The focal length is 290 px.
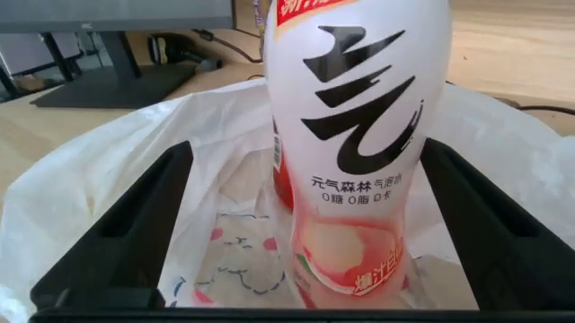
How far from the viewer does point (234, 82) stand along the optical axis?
51.6cm

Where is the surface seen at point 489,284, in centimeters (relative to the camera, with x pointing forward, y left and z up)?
(8.1, -5.8, -3.4)

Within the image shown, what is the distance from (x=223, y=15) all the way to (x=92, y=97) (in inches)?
11.64

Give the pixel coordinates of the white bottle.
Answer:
(360, 161)

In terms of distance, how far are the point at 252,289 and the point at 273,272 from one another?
0.057 ft

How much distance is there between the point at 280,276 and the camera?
0.20 metres

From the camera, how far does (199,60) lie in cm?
61.4

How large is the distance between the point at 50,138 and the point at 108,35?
0.20 meters

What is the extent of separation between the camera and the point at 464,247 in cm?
9.3

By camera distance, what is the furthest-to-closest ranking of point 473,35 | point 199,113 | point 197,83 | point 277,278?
point 197,83 → point 473,35 → point 199,113 → point 277,278

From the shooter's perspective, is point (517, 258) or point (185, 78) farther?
point (185, 78)

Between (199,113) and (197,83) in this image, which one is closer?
(199,113)

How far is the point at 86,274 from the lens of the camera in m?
0.06

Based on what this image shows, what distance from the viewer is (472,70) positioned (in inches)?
15.66

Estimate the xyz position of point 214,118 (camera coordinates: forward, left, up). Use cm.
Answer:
(24.8, 6.0, 3.8)

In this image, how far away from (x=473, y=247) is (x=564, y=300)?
28 mm

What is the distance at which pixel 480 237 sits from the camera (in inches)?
3.37

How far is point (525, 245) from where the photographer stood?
2.87 inches
